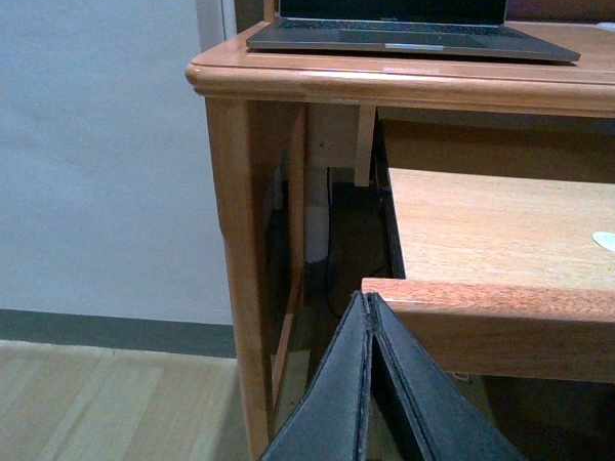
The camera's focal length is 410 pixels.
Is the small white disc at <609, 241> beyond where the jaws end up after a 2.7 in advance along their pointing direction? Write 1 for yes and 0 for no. 1
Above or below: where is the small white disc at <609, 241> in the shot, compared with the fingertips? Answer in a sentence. The small white disc at <609, 241> appears above the fingertips in the shot.
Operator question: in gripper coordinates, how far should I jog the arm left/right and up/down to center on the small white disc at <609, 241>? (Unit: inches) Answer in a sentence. Shift 7.1 in right and 3.1 in down.
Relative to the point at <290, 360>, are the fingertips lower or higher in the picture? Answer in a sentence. In the picture, the fingertips appear higher than the point at <290, 360>.
